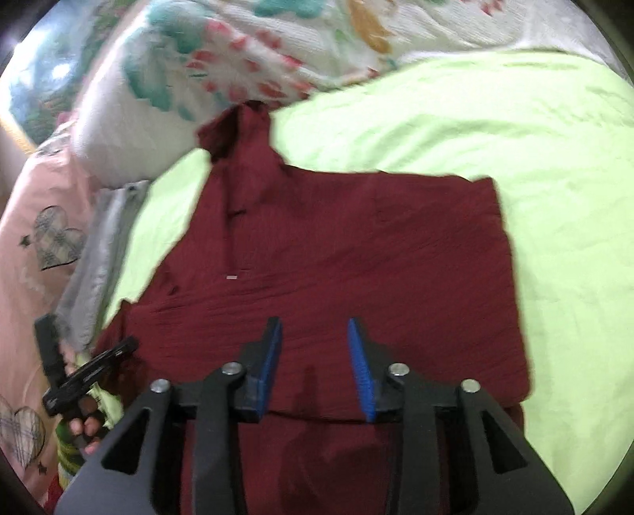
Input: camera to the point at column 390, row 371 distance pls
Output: 7.4 centimetres
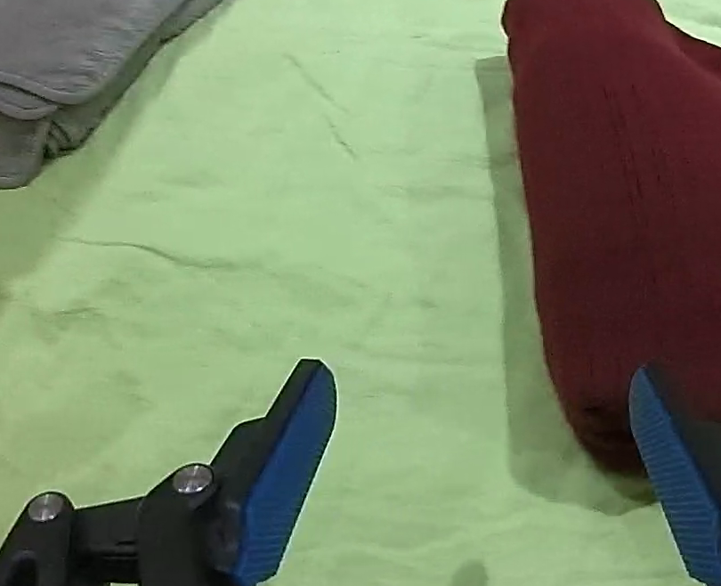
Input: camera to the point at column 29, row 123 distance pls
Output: 32.1 centimetres
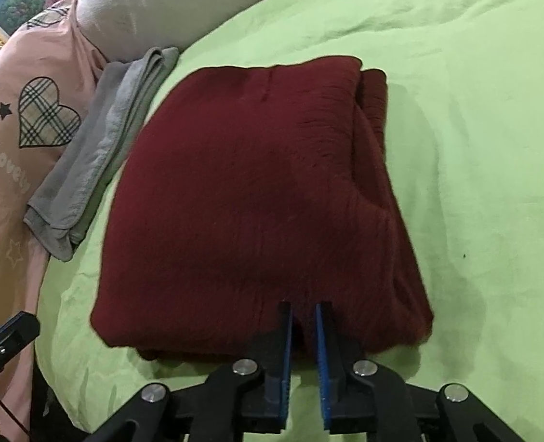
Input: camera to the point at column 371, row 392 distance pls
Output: 6.5 centimetres
